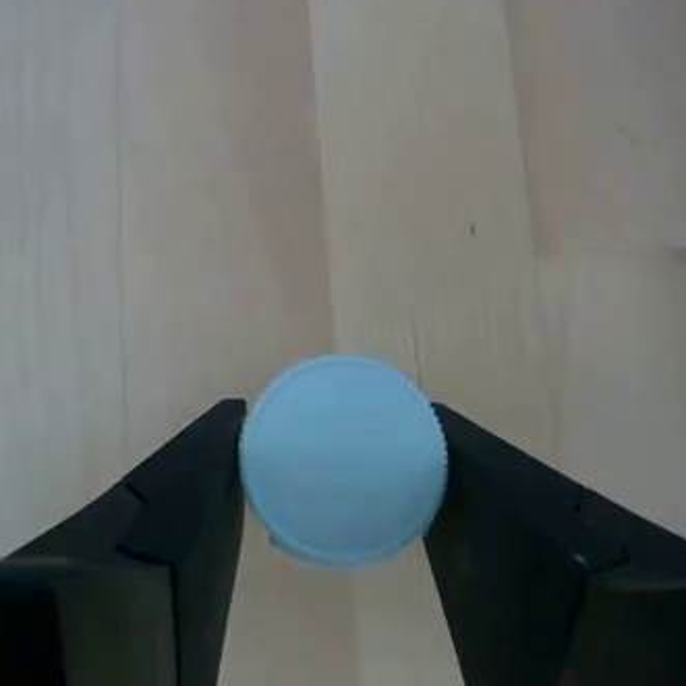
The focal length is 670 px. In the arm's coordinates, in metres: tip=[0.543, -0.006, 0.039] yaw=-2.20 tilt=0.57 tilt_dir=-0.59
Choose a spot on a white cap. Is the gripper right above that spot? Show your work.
White cap: at (343, 456)
Spot straight below the gripper: (333, 437)
Error right in the picture ≈ 0.000 m
Error up in the picture ≈ -0.004 m
Picture right, in the arm's axes = (cos(yaw), sin(yaw)) = (cos(-2.20), sin(-2.20)) = (-0.589, -0.808)
Picture up, in the arm's axes = (-sin(yaw), cos(yaw)) = (0.808, -0.589)
Move = error right × picture right + error up × picture up = 0.000 × (-0.589, -0.808) + (-0.004) × (0.808, -0.589) = (-0.003, 0.002) m
Target = tip + move = (0.543, -0.006) + (-0.003, 0.002) = (0.540, -0.004) m
Distance to move = √((-0.003)² + 0.002²) = 0.004 m
Lined up (within 0.02 m)? 0.004 < 0.02, so yes
